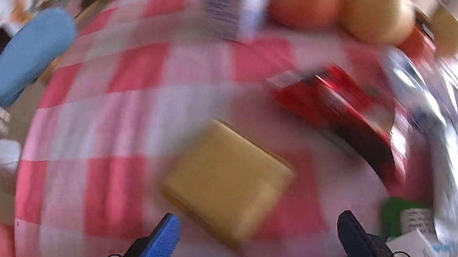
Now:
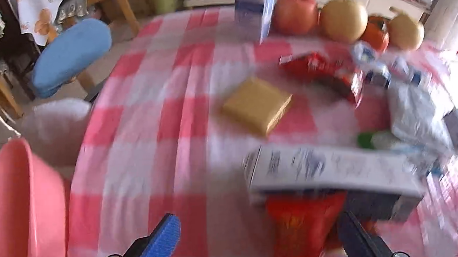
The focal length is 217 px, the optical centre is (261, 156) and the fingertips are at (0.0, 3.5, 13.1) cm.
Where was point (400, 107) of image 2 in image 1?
[449, 182]
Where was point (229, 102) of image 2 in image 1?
[175, 176]
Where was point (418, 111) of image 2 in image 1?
out of view
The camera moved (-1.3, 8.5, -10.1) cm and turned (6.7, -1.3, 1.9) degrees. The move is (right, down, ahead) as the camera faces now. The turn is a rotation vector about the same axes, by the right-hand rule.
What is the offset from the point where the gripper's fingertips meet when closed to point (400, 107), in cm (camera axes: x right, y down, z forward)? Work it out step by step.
Same point in image 1: (449, 182)
Lens distortion: too large to triangulate
Depth ~ 20.8 cm
Right of the camera ~ 16.1 cm
Down from the camera ~ -5.7 cm
From the fingertips = (right, down, depth) - fingertips = (16.1, -5.7, 20.8) - (0.0, 3.5, 13.1) = (16.1, -9.2, 7.7) cm
If I closed now, would that point be between the fingertips? no
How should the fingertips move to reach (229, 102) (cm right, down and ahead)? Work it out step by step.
Same point in image 1: (175, 176)
Lens distortion: small
With the camera's turn undone = (175, 176) rotated by (-6.7, 1.3, -1.9) degrees = (180, 205)
Shift in y = 205 - 102 = 103 px
Pixels from centre = 205 - 156 = 49 px
Depth = (focal length * move down - pixels from centre * move ahead) / shift = (217 * 8.5 - 49 * (-10.1)) / 103 = (1844.5 - (-494.9)) / 103 = 2339.4 / 103 = 22.7 cm
Right of the camera ~ -3.4 cm
Down from the camera ~ -5.9 cm
From the fingertips = (right, down, depth) - fingertips = (-3.4, -5.9, 22.7) - (0.0, 3.5, 13.1) = (-3.4, -9.4, 9.6) cm
If I closed now, would that point be between the fingertips? no
